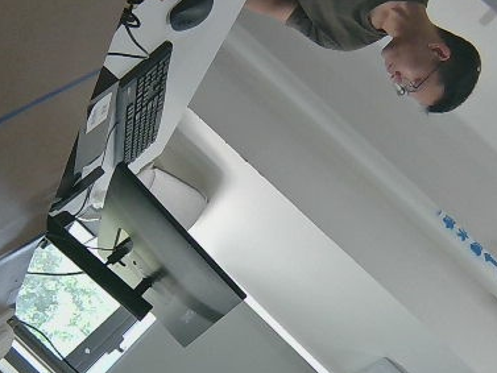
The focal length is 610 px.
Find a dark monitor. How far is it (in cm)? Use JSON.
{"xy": [156, 256], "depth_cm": 115.1}
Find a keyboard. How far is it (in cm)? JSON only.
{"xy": [141, 91], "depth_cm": 124.0}
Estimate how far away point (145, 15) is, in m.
1.028
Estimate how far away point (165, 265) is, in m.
1.150
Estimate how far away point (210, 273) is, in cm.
104.0
